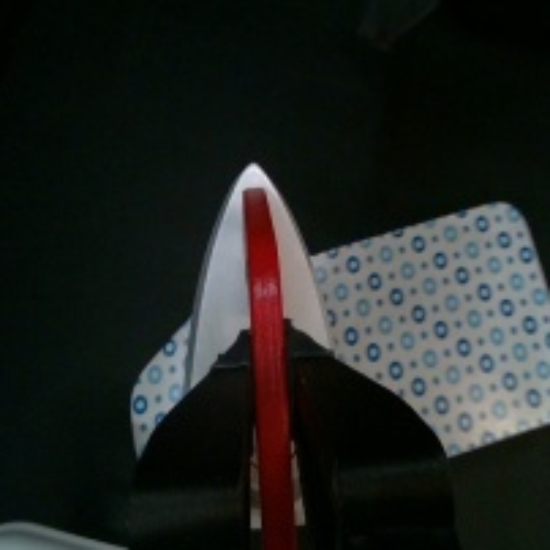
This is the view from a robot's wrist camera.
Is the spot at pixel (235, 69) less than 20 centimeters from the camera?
No.
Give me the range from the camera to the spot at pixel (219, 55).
About 33.9 centimeters.
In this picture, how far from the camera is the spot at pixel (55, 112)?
About 32.8 centimeters.
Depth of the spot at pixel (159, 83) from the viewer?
About 33.4 centimeters.
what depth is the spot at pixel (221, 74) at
About 33.6 centimeters.
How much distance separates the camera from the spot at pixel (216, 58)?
About 33.9 centimeters.
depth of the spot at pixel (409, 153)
About 32.5 centimeters.
